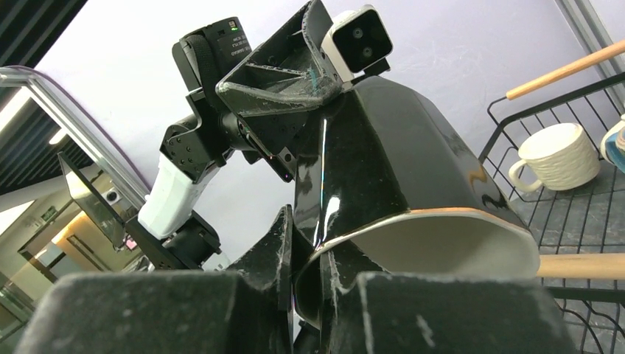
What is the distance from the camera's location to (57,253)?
12.939 feet

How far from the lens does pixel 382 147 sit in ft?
0.365

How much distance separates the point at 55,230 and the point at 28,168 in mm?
876

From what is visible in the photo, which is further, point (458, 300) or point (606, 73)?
point (606, 73)

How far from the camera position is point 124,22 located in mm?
721

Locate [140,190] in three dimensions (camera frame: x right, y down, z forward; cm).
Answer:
(-44.6, 3.3, 82.9)

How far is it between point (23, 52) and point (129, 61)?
2283mm

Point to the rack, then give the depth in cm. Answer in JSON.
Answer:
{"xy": [582, 222], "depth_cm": 51.1}

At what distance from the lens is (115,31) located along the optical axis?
0.729 meters

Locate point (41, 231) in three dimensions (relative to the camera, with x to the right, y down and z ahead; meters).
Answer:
(-3.310, 0.662, 3.879)

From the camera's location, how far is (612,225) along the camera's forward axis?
1.554 feet

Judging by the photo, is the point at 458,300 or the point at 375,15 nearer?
the point at 458,300

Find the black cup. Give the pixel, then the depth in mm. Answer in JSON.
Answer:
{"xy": [384, 163], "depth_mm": 104}

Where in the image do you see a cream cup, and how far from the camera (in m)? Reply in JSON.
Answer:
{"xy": [556, 156], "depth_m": 0.530}

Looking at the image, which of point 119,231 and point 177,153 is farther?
point 119,231

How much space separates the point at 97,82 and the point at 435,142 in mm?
895

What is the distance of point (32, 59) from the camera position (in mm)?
2263

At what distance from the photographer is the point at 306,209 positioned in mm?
116

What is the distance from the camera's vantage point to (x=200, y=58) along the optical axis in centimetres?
27.2

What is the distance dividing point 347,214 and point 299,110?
0.084 meters
